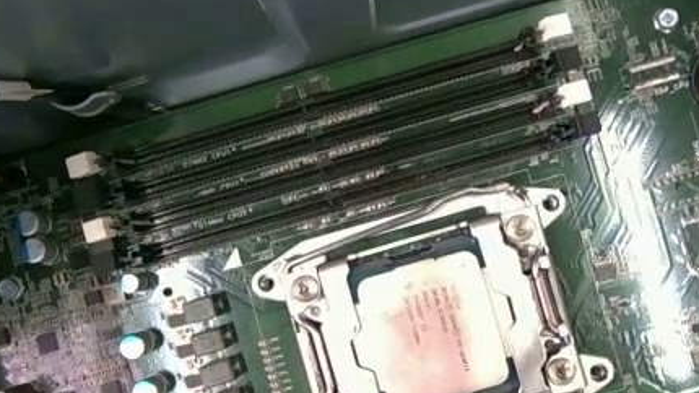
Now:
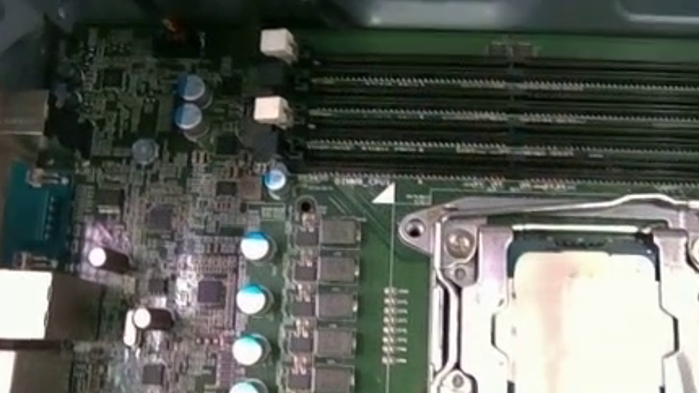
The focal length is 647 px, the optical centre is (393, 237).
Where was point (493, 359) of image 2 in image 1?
[362, 377]
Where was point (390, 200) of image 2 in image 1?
[238, 264]
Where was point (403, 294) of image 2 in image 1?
[275, 342]
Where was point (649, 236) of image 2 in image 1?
[467, 229]
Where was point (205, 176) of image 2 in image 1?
[72, 292]
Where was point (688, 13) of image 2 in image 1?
[448, 10]
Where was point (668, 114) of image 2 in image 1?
[459, 108]
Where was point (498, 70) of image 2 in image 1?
[295, 116]
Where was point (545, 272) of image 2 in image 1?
[384, 289]
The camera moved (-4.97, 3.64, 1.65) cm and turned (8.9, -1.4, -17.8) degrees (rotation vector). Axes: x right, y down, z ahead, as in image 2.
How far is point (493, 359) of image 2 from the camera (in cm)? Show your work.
In image 1: (362, 377)
Lens distortion: small
With the camera's turn undone = (362, 377) rotated by (-8.9, 1.4, 17.8) degrees = (317, 470)
Parallax in x = 317 − 493 = -176 px
Pixels from centre = 317 − 393 = -76 px
Depth = (focal length × move right − pixels from centre × move ahead) ÷ parallax = (647 × (-4.97) − (-76) × 1.65) ÷ (-176) = (-3215.59 − (-125.4)) ÷ (-176) = -3090.19 ÷ (-176) = 17.6 cm
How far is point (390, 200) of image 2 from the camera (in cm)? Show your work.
In image 1: (238, 264)
Lens distortion: small
With the camera's turn undone = (238, 264) rotated by (-8.9, 1.4, 17.8) degrees = (236, 317)
Parallax in x = 236 − 390 = -154 px
Pixels from centre = 236 − 393 = -157 px
Depth = (focal length × move right − pixels from centre × move ahead) ÷ parallax = (647 × (-4.97) − (-157) × 1.65) ÷ (-154) = (-3215.59 − (-259.05)) ÷ (-154) = -2956.54 ÷ (-154) = 19.2 cm
